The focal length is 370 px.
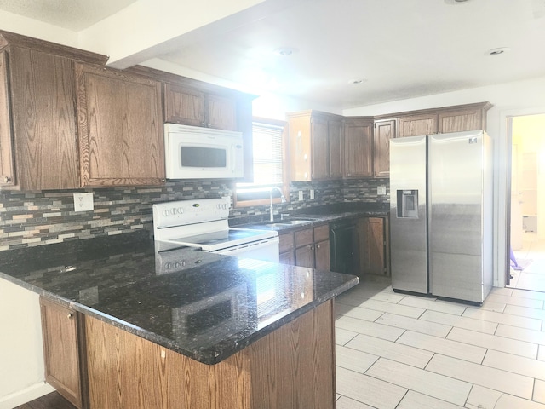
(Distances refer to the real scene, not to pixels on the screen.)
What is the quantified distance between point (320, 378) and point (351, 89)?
3.40 m

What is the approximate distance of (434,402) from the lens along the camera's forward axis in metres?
2.18

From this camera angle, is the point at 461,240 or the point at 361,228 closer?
the point at 461,240

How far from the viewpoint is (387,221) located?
4.54 metres

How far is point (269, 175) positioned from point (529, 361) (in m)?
2.84

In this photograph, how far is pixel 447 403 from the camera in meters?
2.16

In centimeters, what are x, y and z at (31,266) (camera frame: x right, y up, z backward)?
(-132, -34, -202)

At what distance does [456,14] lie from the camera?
2.36 m

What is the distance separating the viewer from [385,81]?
3.91 m

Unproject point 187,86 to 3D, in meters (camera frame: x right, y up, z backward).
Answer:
(-0.65, 0.90, -2.82)

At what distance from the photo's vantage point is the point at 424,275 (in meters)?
4.05

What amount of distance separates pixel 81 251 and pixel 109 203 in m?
0.40

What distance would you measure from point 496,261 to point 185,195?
366cm

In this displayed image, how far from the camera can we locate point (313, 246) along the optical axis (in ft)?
12.5

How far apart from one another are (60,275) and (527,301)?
4.29 metres

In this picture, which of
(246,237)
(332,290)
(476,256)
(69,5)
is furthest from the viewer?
(476,256)

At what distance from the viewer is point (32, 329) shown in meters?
2.34

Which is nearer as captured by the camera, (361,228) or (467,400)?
(467,400)

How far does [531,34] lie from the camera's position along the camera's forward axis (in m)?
2.71

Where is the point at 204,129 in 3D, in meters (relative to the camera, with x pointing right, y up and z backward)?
(-0.53, 0.59, -2.90)

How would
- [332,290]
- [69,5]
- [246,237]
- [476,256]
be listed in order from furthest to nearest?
[476,256], [246,237], [69,5], [332,290]

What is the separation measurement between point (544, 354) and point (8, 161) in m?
3.75
